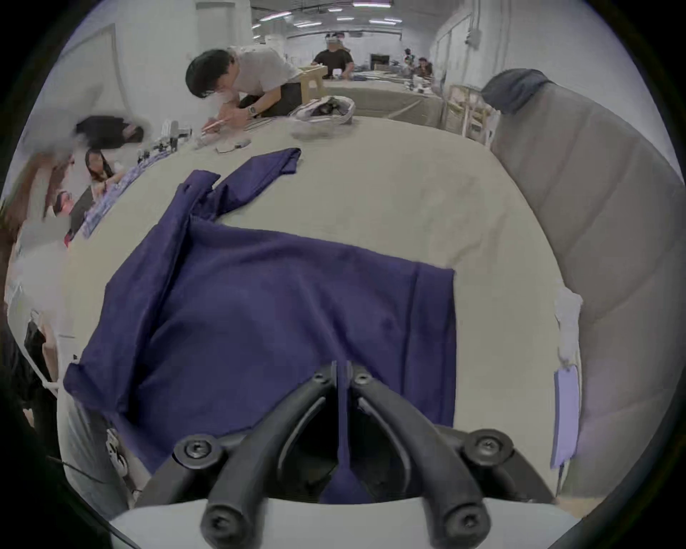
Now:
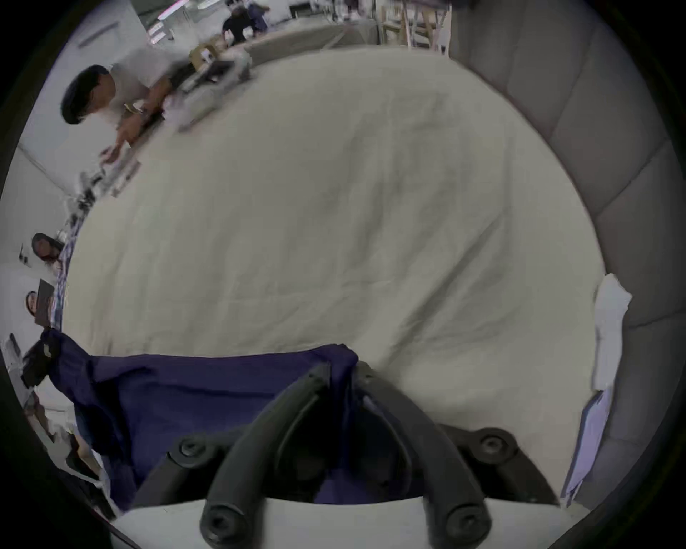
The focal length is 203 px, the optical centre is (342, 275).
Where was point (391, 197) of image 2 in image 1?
[441, 218]
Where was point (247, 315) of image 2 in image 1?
[367, 241]
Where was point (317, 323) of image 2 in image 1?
[405, 253]
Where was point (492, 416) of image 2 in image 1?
[485, 324]
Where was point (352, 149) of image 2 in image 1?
[425, 193]
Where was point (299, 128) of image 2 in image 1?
[397, 172]
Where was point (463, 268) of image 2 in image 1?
[469, 252]
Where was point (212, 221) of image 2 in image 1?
[345, 196]
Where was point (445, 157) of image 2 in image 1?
[468, 209]
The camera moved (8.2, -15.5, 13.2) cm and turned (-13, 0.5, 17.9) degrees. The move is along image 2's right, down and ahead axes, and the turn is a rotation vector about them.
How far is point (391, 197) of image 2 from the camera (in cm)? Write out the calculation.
Match in image 1: (441, 218)
Lens distortion: too large to triangulate
Estimated depth ≈ 15.8 cm
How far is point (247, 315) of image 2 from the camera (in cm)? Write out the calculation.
Match in image 1: (367, 241)
Lens distortion: too large to triangulate
Estimated depth ≈ 14.7 cm
